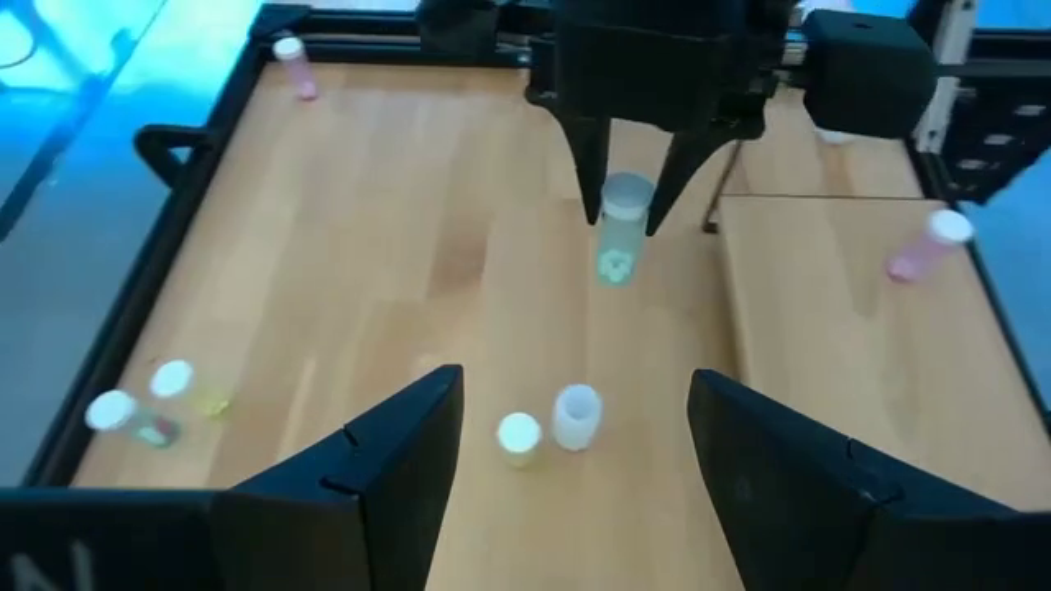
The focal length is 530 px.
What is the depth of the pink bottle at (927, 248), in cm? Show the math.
True size ≈ 6.6 cm
Edge pixels: (896, 280), (962, 215)
Apparent size = √((962 - 896)² + (280 - 215)²) = 93 px
Distance = focal length · true size / apparent size = 530 · 6.6 / 93 = 37.6 cm
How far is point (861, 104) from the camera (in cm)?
18.3
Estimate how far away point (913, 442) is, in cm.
36.1
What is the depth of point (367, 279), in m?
0.481
